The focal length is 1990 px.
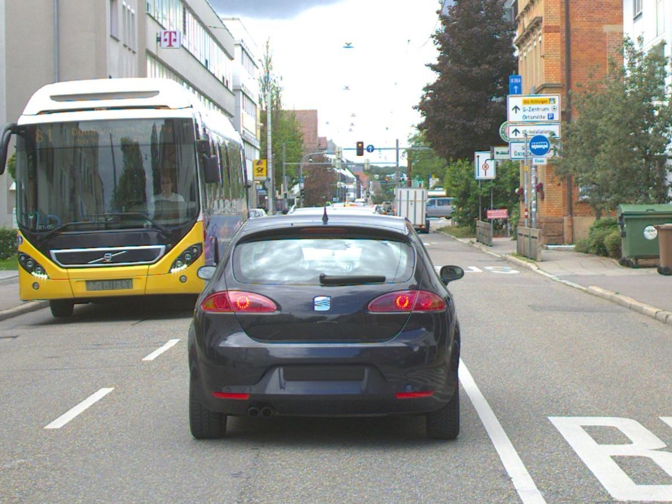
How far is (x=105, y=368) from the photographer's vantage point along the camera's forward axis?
750 inches

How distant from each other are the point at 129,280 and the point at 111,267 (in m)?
0.30

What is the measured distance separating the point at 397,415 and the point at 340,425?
372 mm

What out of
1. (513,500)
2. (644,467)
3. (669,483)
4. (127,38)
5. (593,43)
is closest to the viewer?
(513,500)

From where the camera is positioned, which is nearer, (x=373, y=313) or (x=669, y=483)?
(x=669, y=483)

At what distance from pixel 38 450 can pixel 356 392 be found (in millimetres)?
2261

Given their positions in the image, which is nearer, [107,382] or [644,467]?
[644,467]

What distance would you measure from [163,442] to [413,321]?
204 centimetres

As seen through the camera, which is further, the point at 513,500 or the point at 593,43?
the point at 593,43

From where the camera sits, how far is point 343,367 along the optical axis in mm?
11848

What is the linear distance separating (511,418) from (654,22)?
147ft

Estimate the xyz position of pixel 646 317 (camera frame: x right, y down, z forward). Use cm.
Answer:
(420, 88, 2685)

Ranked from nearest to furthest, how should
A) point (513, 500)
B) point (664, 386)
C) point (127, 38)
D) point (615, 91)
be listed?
1. point (513, 500)
2. point (664, 386)
3. point (615, 91)
4. point (127, 38)

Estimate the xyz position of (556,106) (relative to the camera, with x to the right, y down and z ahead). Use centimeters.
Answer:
(716, -470, 6452)

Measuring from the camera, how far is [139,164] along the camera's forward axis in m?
27.8

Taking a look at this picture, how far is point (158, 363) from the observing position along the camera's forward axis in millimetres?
19535

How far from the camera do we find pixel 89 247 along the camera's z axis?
90.3 ft

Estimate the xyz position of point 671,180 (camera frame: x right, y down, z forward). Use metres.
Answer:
(7.98, -1.69, 47.13)

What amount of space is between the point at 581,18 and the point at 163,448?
5404cm

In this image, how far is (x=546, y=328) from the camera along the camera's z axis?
24.6m

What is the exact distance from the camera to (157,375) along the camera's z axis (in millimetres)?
18079

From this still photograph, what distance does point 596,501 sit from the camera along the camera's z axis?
1028 centimetres

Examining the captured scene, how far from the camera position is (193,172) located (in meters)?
29.2
